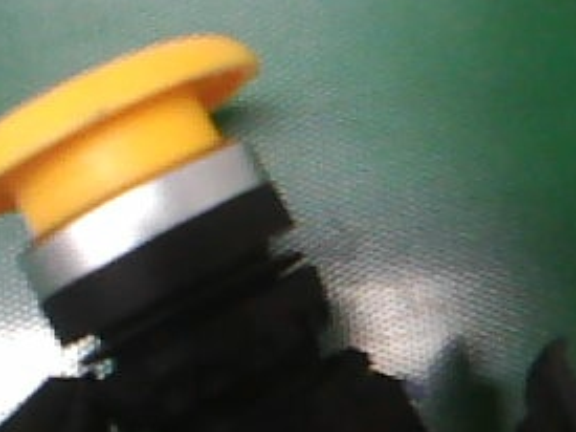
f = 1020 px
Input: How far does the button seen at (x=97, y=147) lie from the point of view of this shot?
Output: I'd say 10.9cm.
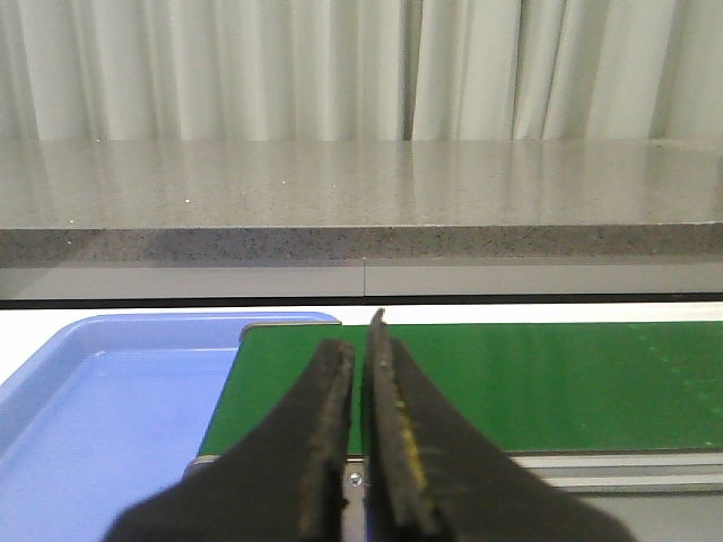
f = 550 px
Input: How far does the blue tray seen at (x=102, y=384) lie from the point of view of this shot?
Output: I'd say 48.1cm.
